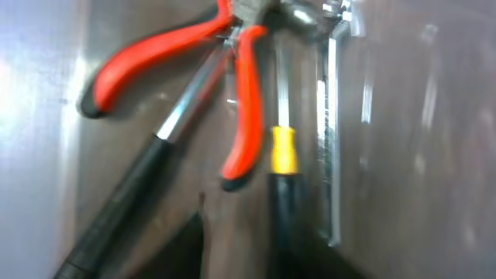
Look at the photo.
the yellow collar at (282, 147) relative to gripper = 2.0 centimetres to the right, 0.8 centimetres up, 5.4 centimetres forward.
